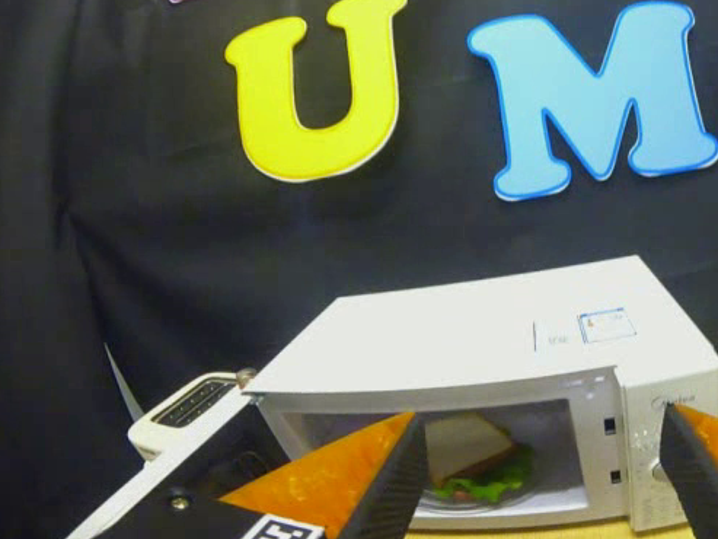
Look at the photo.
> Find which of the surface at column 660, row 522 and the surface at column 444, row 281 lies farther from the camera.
The surface at column 444, row 281 is more distant.
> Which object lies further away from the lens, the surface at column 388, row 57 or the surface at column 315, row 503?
The surface at column 388, row 57, I'd say.
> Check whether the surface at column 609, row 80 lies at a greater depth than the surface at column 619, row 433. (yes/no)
yes
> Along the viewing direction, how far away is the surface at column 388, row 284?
Estimated at 71.4 cm.
